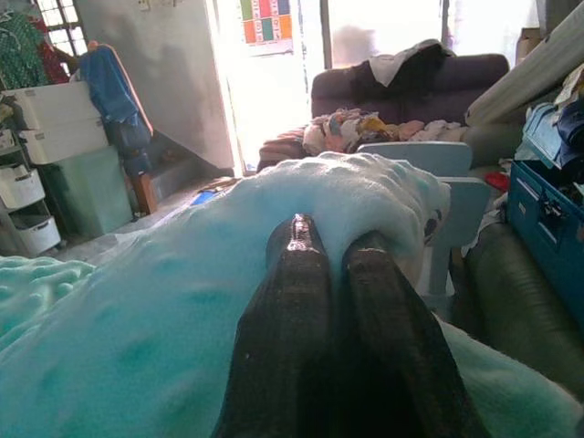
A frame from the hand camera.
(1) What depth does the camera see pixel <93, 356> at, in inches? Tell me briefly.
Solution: Pixel <93, 356> appears at a camera distance of 3.4 in.
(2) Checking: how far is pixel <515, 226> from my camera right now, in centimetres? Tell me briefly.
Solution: Pixel <515, 226> sits 98.6 cm from the camera.
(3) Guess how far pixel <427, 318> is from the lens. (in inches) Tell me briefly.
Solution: Pixel <427, 318> appears at a camera distance of 2.5 in.
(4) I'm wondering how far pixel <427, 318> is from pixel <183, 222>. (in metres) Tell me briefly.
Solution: The Euclidean distance from pixel <183, 222> to pixel <427, 318> measures 0.091 m.
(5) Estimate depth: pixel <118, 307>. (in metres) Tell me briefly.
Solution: Pixel <118, 307> appears at a camera distance of 0.098 m.
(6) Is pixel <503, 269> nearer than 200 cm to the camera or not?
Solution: yes
